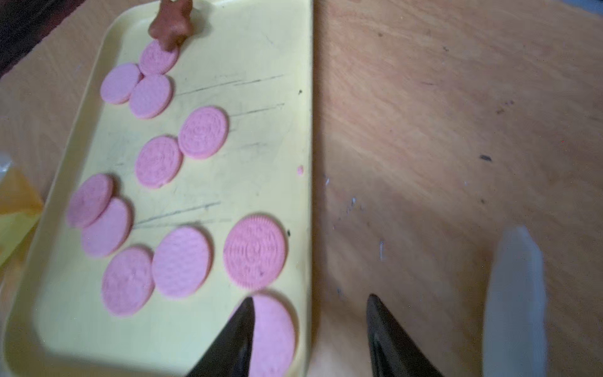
Q: To come at the star from its side facing away from the gripper, should you approach it from its left or right, in the camera's view?
A: left
Q: Counting pixel columns from the left edge, does the round pink cookie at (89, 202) come before the middle column?
A: yes
Q: Of two statements, 'the star is left of the centre' and 'the star is right of the centre', which is true, the second or the first?
A: the first
Q: Suppose the picture is rotated 180 degrees. Which side of the gripper would the round pink cookie then be on, left or right?
A: right
